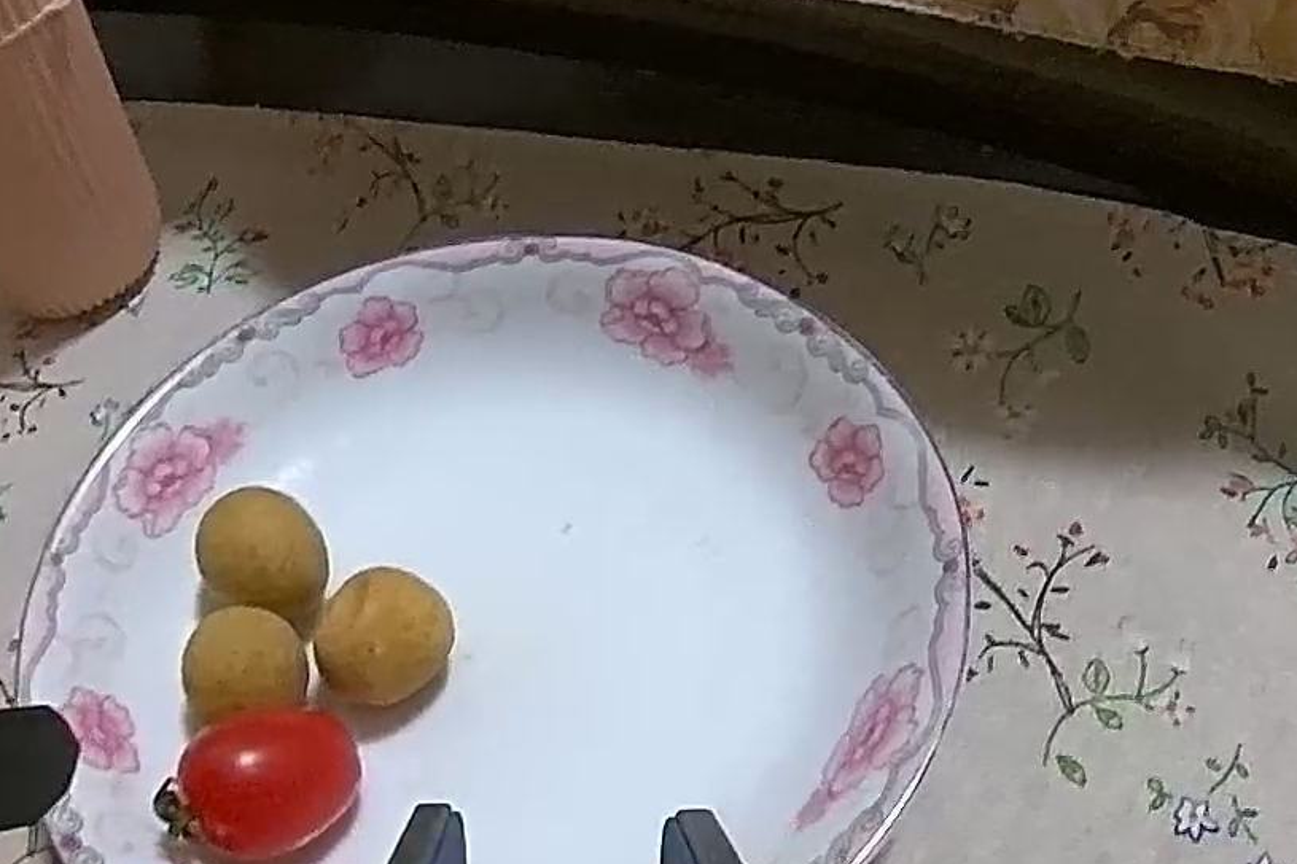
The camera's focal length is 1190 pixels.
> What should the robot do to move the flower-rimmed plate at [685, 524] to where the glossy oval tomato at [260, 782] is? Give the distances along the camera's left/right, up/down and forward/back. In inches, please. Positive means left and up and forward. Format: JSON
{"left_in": 3.1, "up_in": -1.8, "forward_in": -1.9}
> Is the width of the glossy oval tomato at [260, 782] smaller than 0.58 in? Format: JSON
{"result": false}
